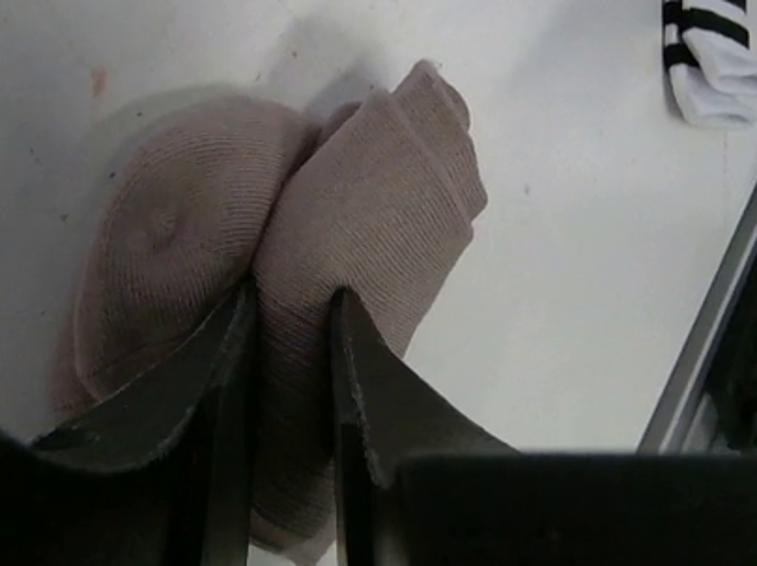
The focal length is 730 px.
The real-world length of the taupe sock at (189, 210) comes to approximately 69 millimetres.
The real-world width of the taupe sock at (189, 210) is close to 26 millimetres.
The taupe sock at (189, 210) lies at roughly 139 millimetres from the camera.
